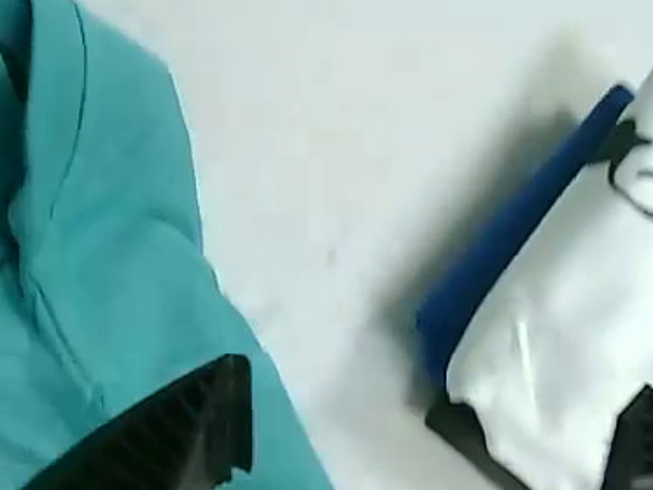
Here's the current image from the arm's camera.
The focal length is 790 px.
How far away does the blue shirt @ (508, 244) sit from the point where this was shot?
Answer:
29.3 centimeters
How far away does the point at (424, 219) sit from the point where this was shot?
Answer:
30.9 centimeters
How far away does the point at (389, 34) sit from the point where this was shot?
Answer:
31.6 centimeters
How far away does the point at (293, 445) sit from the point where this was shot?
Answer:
28.1 centimeters
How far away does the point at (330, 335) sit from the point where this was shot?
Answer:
29.3 centimeters
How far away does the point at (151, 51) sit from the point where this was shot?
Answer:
29.1 centimeters
